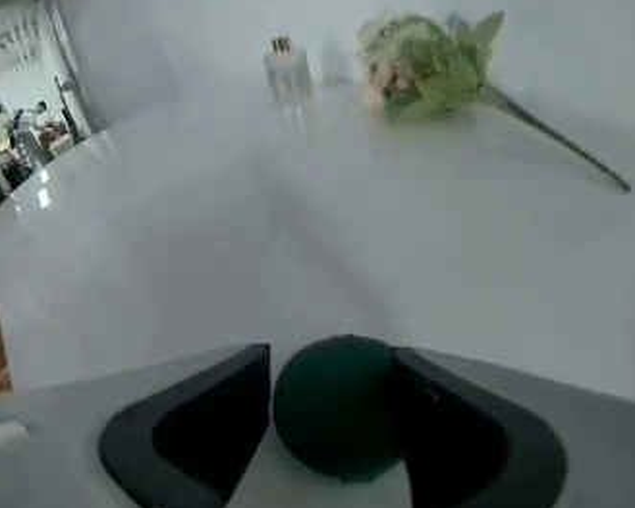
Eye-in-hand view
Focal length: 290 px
Operator: Is it the case that the surface at <83, 114> lies farther from the camera than the surface at <535, 31>?
Robot: Yes.
Operator: Tell me the distance between the surface at <246, 254> and the surface at <481, 14>.
Robot: 38.1 centimetres.
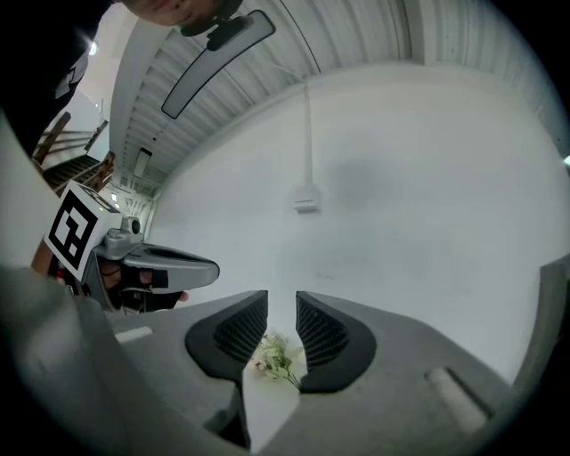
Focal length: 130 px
Operator: Is it the case that the surface at <284, 199> lies farther from the camera than the surface at <306, 250>?
Robot: Yes.
Operator: Tell me the distance between the surface at <259, 281> and the surface at <157, 198>.
Robot: 364.4 centimetres.
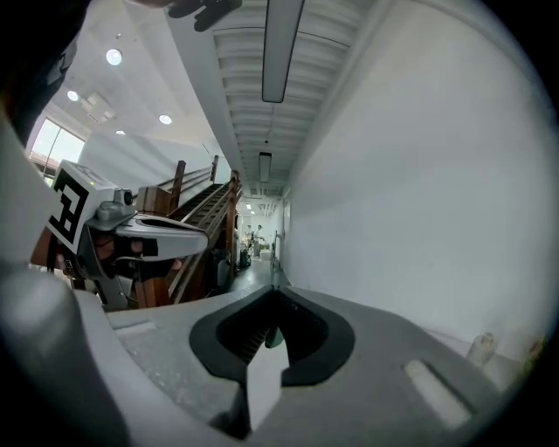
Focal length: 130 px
Operator: Is it the case that the surface at <251, 250> lies farther from the camera than the surface at <358, 252>?
Robot: Yes.
Operator: Tell me the distance between the surface at <187, 159> and the surface at <203, 275>.
Robot: 342.9 centimetres.
